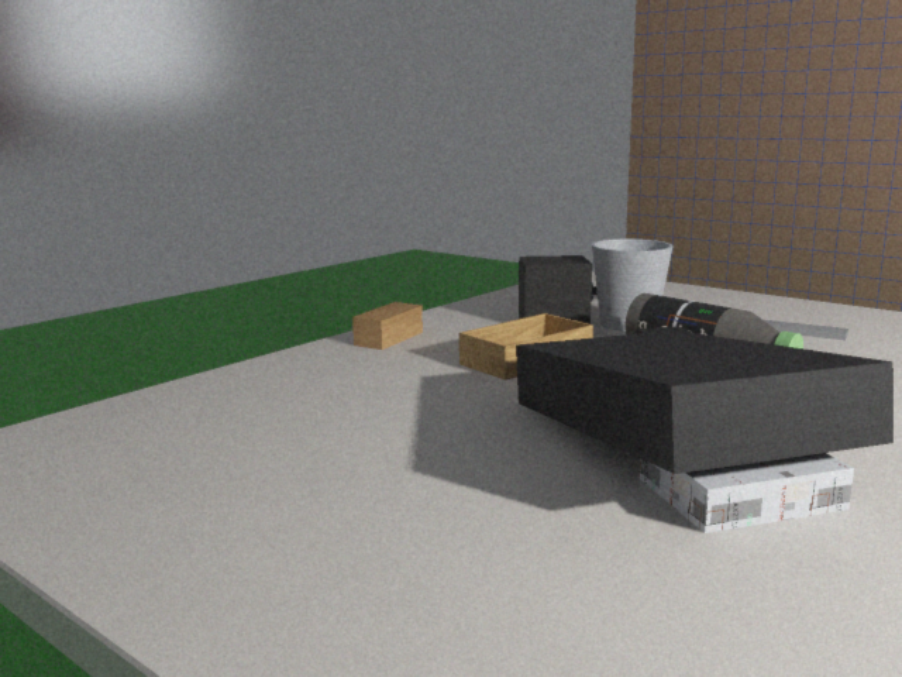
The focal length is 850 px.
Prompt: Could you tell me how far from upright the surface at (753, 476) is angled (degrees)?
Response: 88

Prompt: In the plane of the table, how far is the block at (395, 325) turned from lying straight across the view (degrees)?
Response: 60

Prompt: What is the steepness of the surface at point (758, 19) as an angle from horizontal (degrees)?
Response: 90

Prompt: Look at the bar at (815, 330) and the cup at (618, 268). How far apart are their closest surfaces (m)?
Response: 0.10

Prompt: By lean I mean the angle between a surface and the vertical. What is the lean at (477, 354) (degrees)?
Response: 0

